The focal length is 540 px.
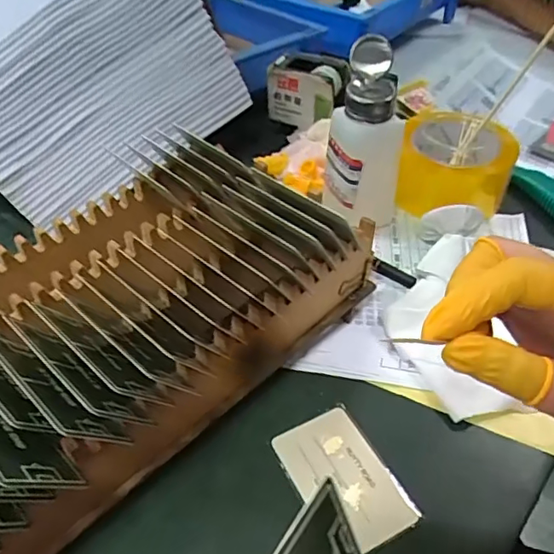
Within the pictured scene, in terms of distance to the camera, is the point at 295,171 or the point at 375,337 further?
the point at 295,171

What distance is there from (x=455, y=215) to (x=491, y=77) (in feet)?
0.972

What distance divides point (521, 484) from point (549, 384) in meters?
0.136

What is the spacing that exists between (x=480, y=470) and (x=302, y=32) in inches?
19.70

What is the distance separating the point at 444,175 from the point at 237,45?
13.14 inches

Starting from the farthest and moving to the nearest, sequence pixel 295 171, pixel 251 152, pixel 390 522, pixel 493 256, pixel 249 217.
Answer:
pixel 251 152 > pixel 295 171 > pixel 249 217 > pixel 390 522 > pixel 493 256

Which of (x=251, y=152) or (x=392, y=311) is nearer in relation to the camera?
(x=392, y=311)

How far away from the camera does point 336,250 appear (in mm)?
363

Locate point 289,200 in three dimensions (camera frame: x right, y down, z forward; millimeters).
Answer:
(8, -50, 354)

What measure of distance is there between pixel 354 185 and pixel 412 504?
25.0cm

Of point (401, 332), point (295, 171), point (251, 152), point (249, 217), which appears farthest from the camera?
point (251, 152)

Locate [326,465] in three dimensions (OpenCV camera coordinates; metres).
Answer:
(0.031, 0.116, 0.335)

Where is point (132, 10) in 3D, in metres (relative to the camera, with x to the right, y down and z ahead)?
(-0.142, -0.261, 0.531)

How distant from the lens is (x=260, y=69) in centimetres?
56.0

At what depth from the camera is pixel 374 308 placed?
1.389 feet

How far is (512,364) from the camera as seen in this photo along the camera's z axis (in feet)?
0.704

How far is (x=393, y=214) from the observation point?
19.76 inches

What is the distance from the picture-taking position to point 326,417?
1.169 feet

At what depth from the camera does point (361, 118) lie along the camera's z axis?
0.422 metres

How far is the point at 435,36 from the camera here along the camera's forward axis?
0.768 metres

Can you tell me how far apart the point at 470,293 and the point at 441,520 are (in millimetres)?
157

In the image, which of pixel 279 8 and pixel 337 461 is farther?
pixel 279 8

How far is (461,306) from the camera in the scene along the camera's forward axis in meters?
0.222
